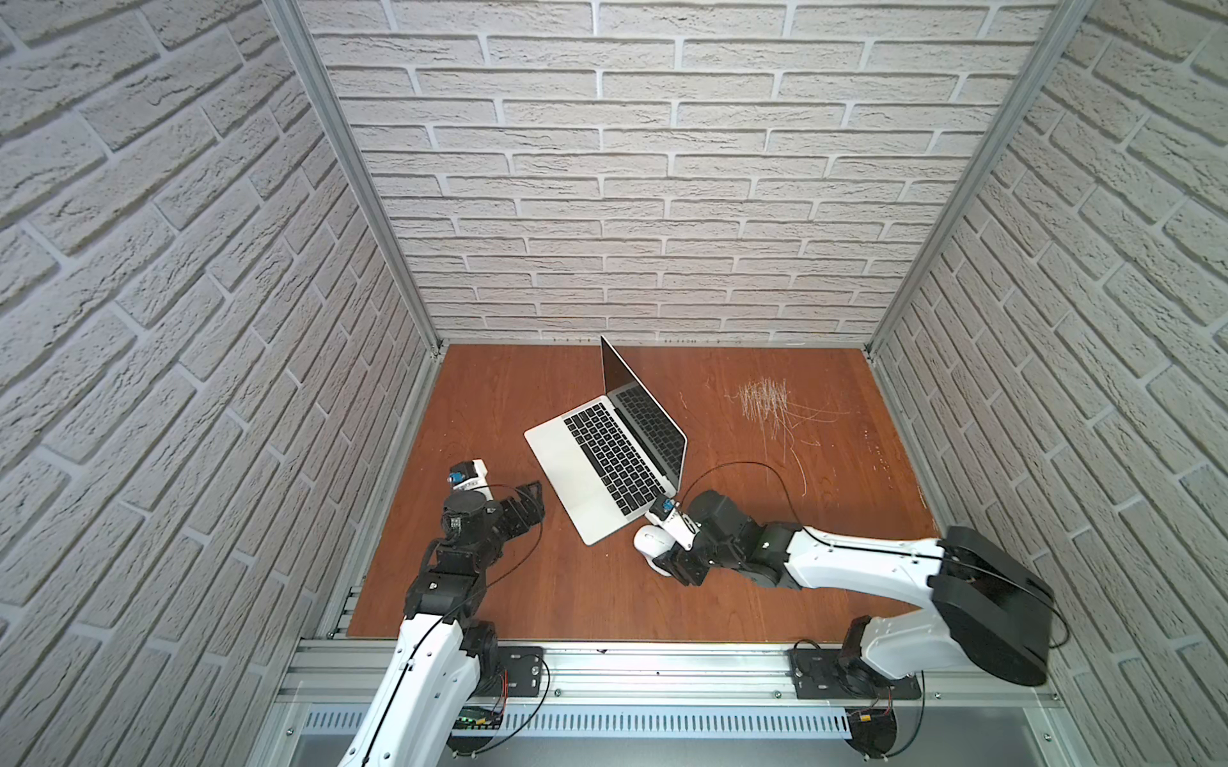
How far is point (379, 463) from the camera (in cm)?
102.7
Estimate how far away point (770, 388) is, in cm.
114.8
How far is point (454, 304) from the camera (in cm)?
117.8
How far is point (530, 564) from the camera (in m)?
0.873
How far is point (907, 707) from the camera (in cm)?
73.4
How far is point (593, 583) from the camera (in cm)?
85.4
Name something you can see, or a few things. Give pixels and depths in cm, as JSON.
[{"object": "right black controller board", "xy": [873, 733], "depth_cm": 71.4}]
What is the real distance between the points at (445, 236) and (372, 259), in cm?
15.7
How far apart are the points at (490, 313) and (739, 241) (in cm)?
64.5
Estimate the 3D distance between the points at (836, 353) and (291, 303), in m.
1.192
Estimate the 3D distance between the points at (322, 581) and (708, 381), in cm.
89.6
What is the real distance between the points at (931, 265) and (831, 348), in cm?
29.9
